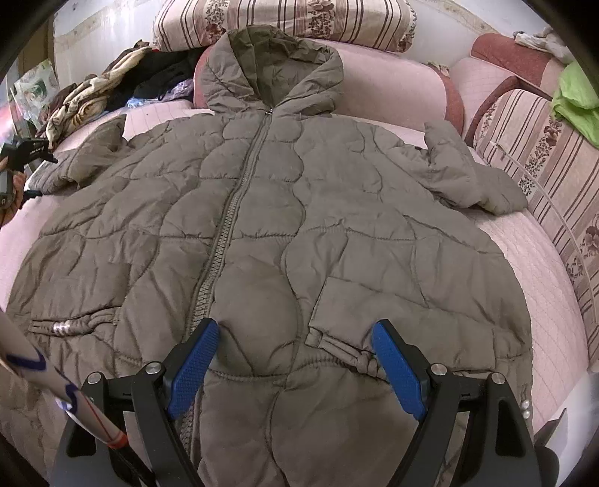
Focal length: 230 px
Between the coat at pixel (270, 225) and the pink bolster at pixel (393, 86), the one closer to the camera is the coat.
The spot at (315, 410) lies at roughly 0.093 m from the camera.
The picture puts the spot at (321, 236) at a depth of 0.166 m.
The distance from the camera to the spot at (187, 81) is 0.473 m.
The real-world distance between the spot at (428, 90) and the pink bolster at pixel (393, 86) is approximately 0.117 m.
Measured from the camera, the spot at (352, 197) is 0.210 m away.
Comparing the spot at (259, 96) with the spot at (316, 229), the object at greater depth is the spot at (259, 96).
